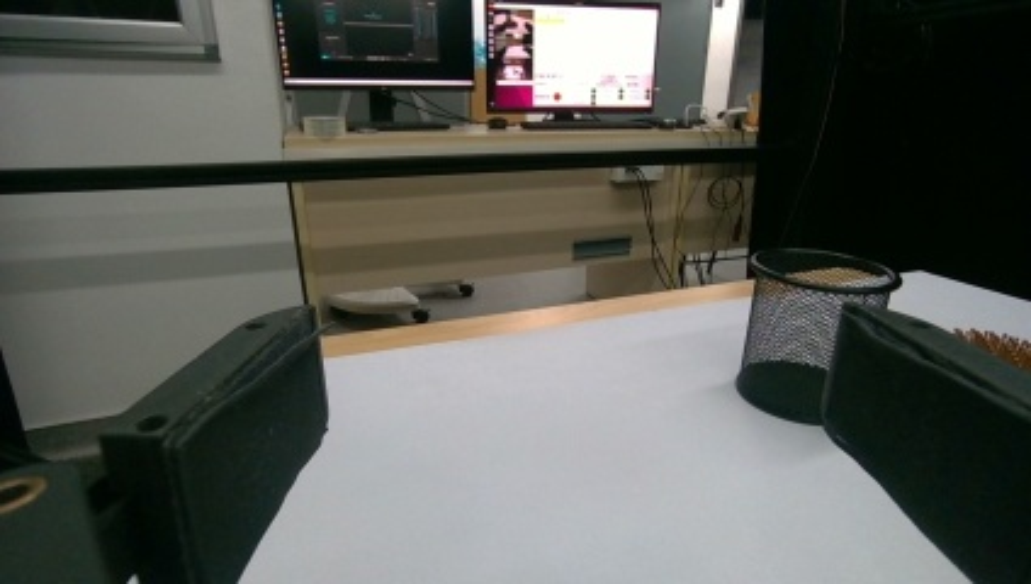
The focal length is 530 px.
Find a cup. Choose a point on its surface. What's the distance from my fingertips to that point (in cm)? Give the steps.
Where the fingertips would meet: at (561, 327), depth ≈ 11.4 cm
Cup: at (813, 329), depth ≈ 33.1 cm
Forward = object depth - fingertip depth = 33.1 - 11.4 = 21.7 cm
Right of the fingertips ≈ 17.7 cm
Down from the fingertips ≈ 1.6 cm
Distance = √(forward² + right² + down²) = √(21.7² + 17.7² + 1.6²) = 28.0 cm
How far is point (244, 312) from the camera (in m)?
1.34
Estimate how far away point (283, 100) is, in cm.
144.3
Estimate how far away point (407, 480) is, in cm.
29.7
